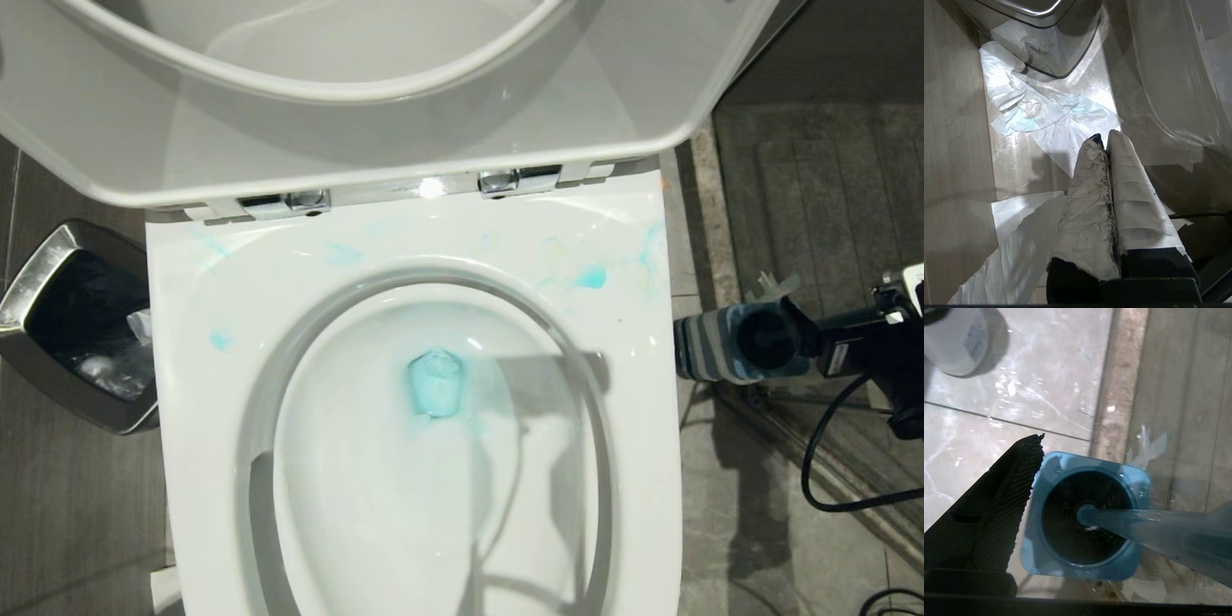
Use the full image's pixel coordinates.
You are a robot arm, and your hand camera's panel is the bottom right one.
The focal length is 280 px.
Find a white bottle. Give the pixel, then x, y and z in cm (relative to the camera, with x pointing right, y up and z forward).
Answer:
[953, 342], at (-12.6, 12.2, 30.5)

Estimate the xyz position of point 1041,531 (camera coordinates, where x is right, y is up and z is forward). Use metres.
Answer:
(-0.027, -0.055, 0.223)

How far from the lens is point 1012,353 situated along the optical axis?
0.403m

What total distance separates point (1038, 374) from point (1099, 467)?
229 millimetres

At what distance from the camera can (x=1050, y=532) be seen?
22.6 centimetres

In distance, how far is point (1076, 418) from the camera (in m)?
0.404

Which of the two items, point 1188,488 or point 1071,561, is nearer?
point 1071,561

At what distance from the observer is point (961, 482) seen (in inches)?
15.09

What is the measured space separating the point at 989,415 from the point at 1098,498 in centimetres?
22.8

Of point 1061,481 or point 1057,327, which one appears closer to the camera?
point 1061,481

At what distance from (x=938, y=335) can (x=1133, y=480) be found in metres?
0.227

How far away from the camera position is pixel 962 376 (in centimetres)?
39.3

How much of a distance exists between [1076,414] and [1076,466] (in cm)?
19.0

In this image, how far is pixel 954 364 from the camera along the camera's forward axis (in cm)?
35.1

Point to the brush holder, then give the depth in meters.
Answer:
(1085, 517), 0.229 meters

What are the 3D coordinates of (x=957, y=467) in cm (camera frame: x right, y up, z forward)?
(-15.2, -0.7, 38.4)

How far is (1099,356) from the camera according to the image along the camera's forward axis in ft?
1.356

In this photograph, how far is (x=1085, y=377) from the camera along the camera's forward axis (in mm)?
409
